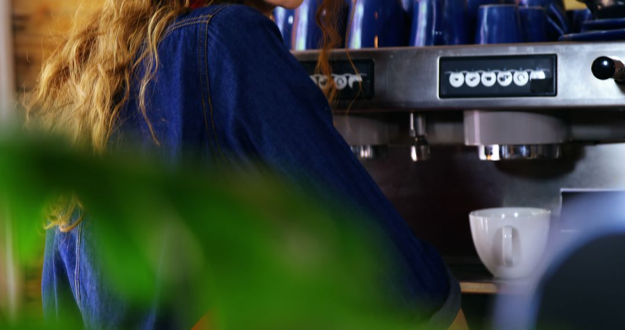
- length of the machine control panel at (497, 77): 0.14 m
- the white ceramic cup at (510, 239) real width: 0.09 m
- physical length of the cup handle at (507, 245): 0.05 m
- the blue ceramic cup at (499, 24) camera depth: 1.42 m
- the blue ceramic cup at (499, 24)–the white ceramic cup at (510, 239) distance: 0.27 m
